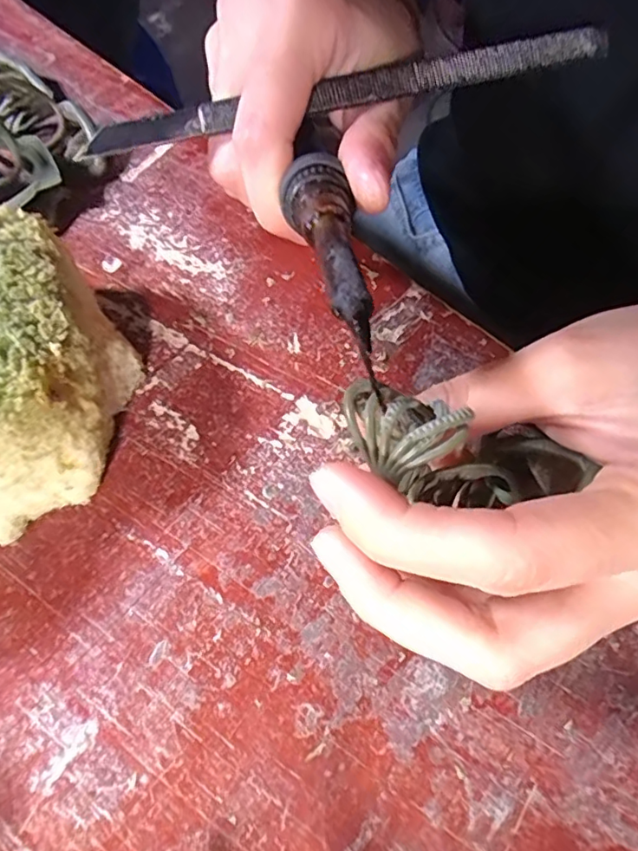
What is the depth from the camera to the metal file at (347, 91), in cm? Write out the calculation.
Edges: (91, 141), (606, 38)
Physical size parallel to the image plane ≈ 16.2 cm
Apparent size = √((606 − 91)² + (141 − 38)²) = 525 px
Focal length ≈ 550 px
Distance = focal length × physical size / apparent size = 550 × 16.2 / 525 = 17.0 cm
